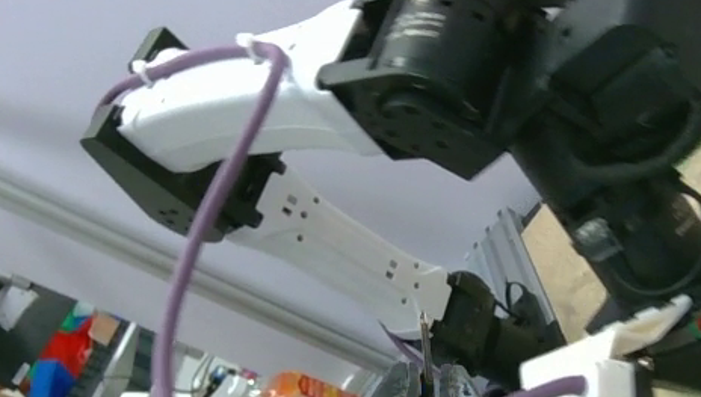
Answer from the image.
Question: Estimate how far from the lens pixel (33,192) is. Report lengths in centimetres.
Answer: 89.2 centimetres

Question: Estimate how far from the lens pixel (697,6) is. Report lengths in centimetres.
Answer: 22.7 centimetres

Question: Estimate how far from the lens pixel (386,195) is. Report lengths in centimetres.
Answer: 89.3 centimetres

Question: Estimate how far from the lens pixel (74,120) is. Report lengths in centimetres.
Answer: 85.5 centimetres

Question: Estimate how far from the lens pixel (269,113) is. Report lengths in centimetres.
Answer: 35.1 centimetres

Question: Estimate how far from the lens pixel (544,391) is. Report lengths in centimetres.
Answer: 26.6 centimetres

